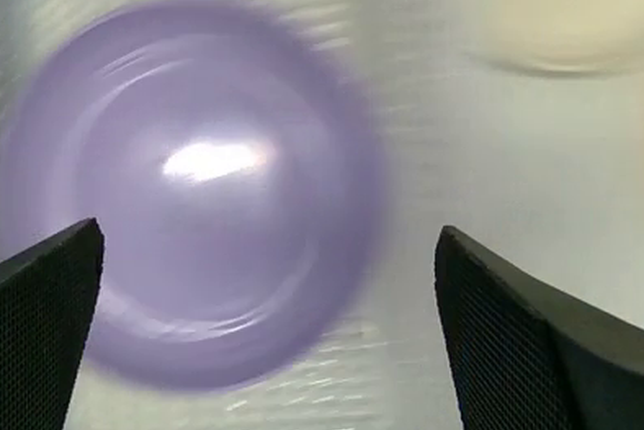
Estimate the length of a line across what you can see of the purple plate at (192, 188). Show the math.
Real size ~ 20.4 cm
Edges: (79, 34), (311, 344)
Apparent size = sqrt((311 - 79)**2 + (344 - 34)**2) = 387 px
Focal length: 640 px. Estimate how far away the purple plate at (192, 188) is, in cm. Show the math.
Distance from the camera = focal length * real size / apparent size = 640 * 20.4 / 387 = 33.7 cm
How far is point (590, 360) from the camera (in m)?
0.074
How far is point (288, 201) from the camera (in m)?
0.344
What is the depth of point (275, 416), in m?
0.359
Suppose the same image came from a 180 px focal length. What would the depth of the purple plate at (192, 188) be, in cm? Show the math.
Distance from the camera = focal length * real size / apparent size = 180 * 20.4 / 387 = 9.5 cm
